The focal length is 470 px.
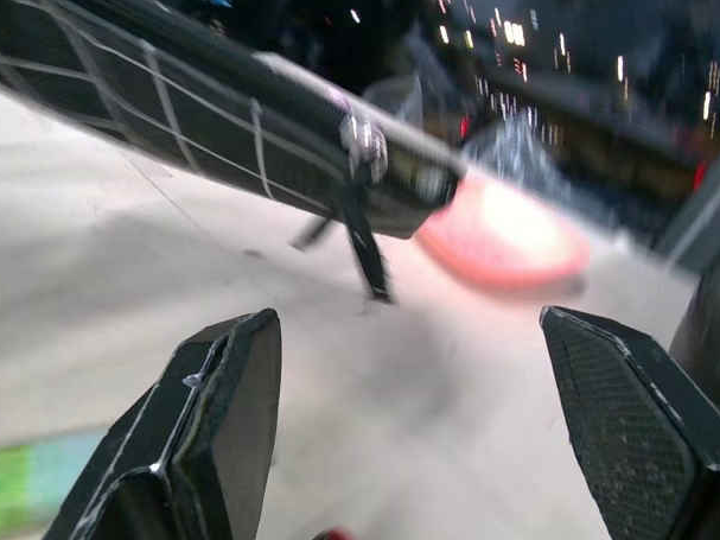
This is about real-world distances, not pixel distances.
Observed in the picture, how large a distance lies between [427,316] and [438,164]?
16.9cm

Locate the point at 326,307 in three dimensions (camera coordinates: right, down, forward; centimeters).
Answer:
(-2.0, 2.4, 28.6)

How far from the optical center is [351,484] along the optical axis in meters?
0.193

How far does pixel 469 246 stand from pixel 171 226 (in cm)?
23.4

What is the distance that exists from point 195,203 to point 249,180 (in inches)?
6.72

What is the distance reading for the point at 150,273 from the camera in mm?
270

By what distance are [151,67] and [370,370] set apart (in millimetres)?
175

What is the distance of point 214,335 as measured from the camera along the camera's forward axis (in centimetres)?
7.8

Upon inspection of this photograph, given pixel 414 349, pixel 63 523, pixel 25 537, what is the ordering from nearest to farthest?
1. pixel 63 523
2. pixel 25 537
3. pixel 414 349

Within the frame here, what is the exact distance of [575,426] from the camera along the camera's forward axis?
88mm

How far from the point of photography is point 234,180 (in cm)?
20.3

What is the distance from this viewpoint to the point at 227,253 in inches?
12.05

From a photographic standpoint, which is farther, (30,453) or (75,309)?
(75,309)

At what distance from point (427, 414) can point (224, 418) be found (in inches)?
7.56

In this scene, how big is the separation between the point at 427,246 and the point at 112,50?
0.901 feet

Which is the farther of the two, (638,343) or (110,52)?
(110,52)

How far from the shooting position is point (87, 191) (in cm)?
32.1

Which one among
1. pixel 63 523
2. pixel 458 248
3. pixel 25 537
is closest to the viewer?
pixel 63 523

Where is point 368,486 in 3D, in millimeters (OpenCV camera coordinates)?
(4, 92, 195)

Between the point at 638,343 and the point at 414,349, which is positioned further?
the point at 414,349

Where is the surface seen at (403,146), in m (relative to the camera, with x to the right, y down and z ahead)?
(0.014, -0.039, 0.148)

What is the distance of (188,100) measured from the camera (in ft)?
0.533

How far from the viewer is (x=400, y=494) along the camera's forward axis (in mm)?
196
